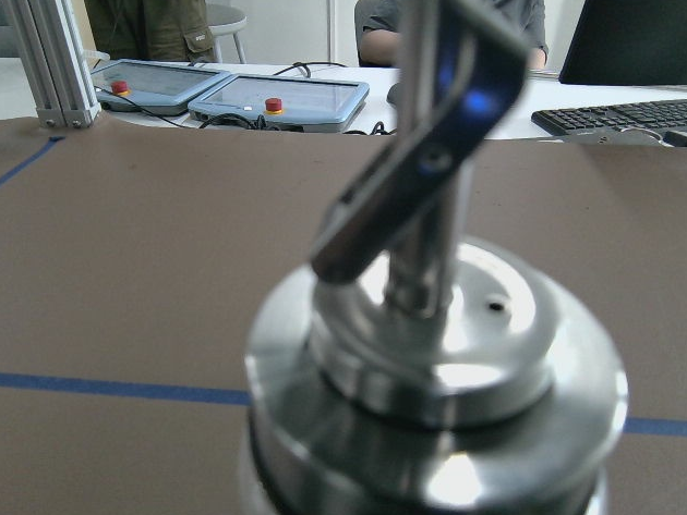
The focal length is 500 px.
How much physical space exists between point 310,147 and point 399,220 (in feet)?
1.644

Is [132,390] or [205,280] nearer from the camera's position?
[132,390]

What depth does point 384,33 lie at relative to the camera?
4.838 ft

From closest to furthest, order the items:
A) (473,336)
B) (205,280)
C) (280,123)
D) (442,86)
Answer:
(442,86), (473,336), (205,280), (280,123)

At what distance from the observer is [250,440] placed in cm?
11.7

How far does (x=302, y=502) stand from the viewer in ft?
0.338

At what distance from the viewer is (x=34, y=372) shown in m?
0.303

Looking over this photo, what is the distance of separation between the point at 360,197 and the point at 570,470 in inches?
2.59

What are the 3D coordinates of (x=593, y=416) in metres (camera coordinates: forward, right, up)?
(0.103, 0.051, -0.033)

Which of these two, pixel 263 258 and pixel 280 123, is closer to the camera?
pixel 263 258

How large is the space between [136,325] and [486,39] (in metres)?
0.314

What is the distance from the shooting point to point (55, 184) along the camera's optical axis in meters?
0.501

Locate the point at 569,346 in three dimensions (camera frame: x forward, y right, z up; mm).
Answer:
(117, 53, -21)

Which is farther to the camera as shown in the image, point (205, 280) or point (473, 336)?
point (205, 280)

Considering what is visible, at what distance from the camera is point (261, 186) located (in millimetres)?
500

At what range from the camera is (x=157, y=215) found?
45.5 cm

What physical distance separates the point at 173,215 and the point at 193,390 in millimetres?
210

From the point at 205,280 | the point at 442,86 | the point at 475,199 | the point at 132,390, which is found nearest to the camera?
the point at 442,86

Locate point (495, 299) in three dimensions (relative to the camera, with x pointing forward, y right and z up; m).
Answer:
(0.116, 0.035, -0.010)

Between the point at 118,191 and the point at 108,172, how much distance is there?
0.048m

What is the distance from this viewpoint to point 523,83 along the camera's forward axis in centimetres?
8.3

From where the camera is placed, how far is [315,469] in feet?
0.319

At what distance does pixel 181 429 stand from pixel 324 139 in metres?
0.407
